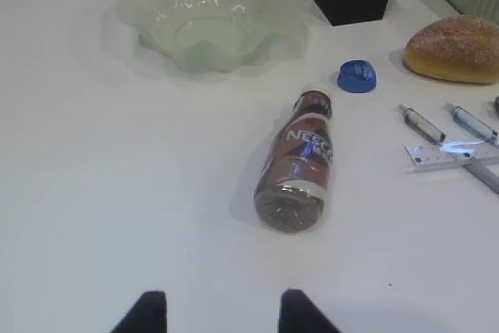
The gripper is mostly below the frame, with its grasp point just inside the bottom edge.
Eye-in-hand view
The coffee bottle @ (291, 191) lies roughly 9.9 inches from the fingertips.
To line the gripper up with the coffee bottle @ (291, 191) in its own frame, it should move 2.2 inches to the right and 2.0 inches down.
